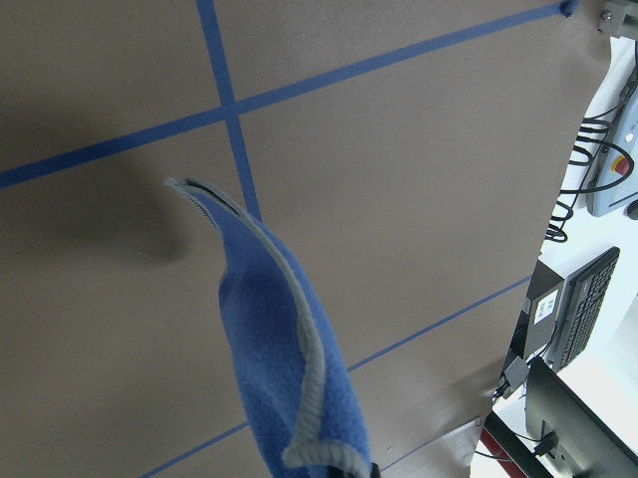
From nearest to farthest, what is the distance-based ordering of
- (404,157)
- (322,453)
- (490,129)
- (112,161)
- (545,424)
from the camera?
1. (322,453)
2. (112,161)
3. (404,157)
4. (490,129)
5. (545,424)

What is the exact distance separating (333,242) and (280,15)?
0.705ft

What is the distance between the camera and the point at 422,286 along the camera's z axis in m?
0.575

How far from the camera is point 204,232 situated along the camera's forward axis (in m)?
0.372

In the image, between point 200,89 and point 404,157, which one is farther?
point 404,157

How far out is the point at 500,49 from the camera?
41.0 centimetres

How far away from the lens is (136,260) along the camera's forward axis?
0.357 metres

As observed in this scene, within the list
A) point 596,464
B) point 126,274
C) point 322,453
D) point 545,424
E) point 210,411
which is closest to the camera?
point 322,453

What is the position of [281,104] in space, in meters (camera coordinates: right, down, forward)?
(-0.028, -0.101, 0.339)

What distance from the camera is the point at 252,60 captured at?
12.22 inches

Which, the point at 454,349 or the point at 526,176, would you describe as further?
the point at 454,349

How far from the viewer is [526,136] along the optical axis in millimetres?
502

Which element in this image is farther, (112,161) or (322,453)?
(112,161)

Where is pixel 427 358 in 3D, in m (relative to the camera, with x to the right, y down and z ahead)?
(0.163, 0.178, 0.703)

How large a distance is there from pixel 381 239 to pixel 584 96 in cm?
27.8

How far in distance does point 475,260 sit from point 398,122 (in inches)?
10.62

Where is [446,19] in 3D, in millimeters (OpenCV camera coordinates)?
(100, -175, 365)

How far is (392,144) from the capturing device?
0.415 metres

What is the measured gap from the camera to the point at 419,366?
706mm

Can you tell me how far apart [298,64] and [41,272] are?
9.17 inches

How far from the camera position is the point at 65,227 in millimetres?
315

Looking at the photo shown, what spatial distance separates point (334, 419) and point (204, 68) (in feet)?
0.767

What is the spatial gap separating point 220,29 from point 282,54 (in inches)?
1.82
